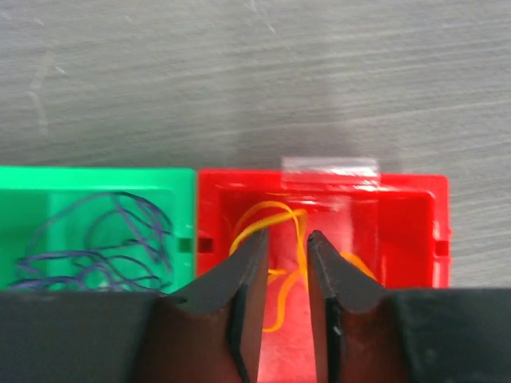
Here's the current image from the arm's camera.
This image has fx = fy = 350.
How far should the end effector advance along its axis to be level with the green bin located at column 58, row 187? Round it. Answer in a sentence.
For the fingertips to be even with the green bin, the arm must advance 0.02 m.
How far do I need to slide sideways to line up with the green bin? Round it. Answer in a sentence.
Compared with the fingertips, the green bin sits off to the side by 0.10 m to the left.
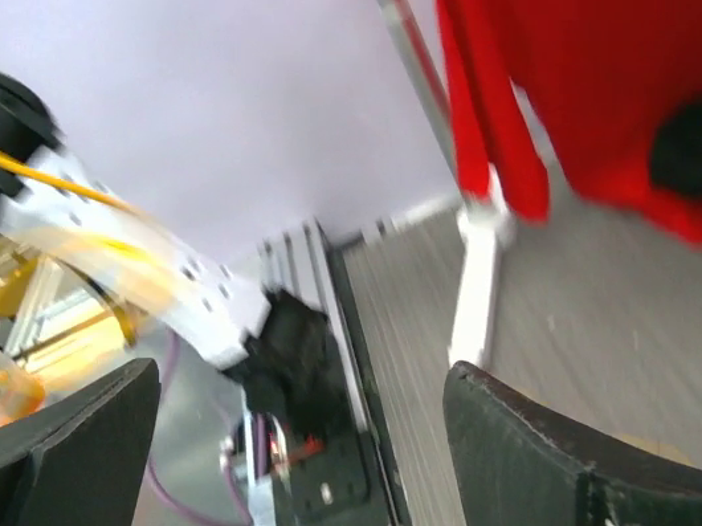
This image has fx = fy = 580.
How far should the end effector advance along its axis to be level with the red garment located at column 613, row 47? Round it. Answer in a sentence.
For the fingertips to be even with the red garment, the arm must advance 0.34 m.
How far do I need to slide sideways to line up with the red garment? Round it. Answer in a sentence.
Compared with the fingertips, the red garment sits off to the side by 0.24 m to the right.
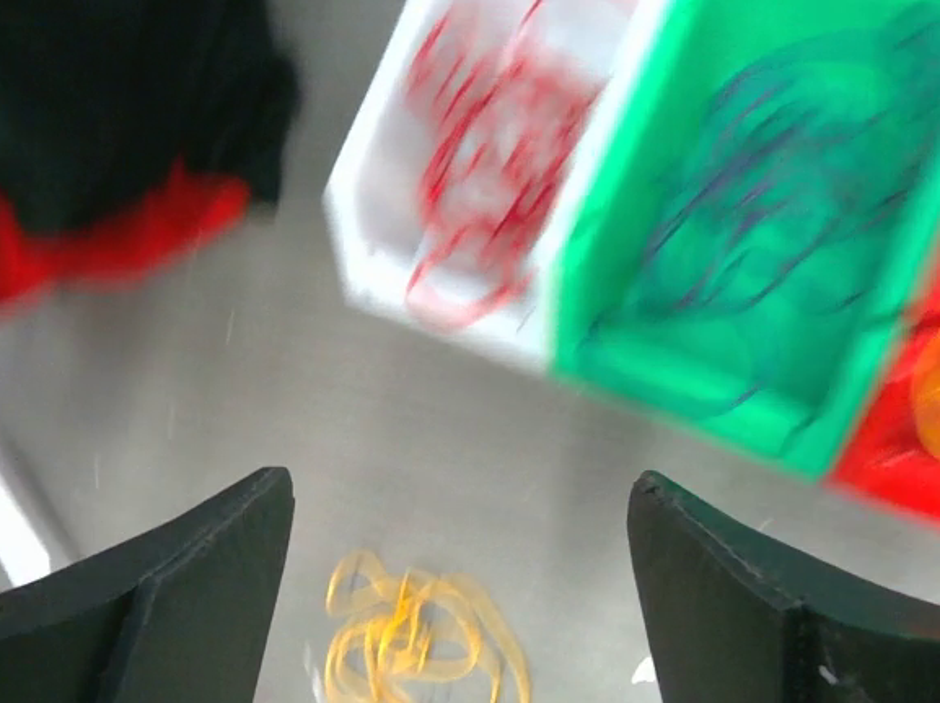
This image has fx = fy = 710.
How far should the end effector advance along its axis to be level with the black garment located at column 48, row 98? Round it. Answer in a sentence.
For the fingertips to be even with the black garment located at column 48, row 98, the arm must advance 0.23 m.
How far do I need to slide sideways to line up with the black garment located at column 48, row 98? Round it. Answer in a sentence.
Compared with the fingertips, the black garment located at column 48, row 98 sits off to the side by 0.19 m to the left.
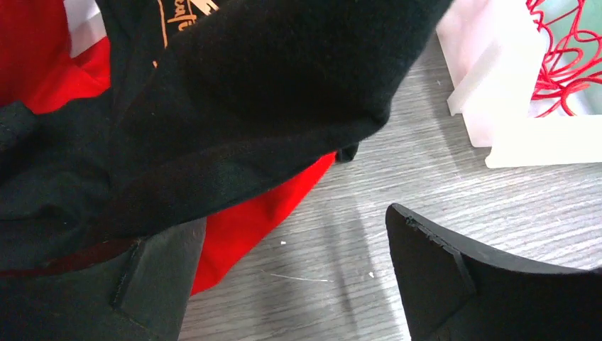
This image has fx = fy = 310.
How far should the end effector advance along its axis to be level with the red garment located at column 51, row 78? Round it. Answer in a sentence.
For the fingertips to be even with the red garment located at column 51, row 78, the arm must advance 0.08 m.
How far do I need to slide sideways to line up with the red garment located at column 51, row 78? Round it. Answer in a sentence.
Compared with the fingertips, the red garment located at column 51, row 78 sits off to the side by 0.15 m to the left.
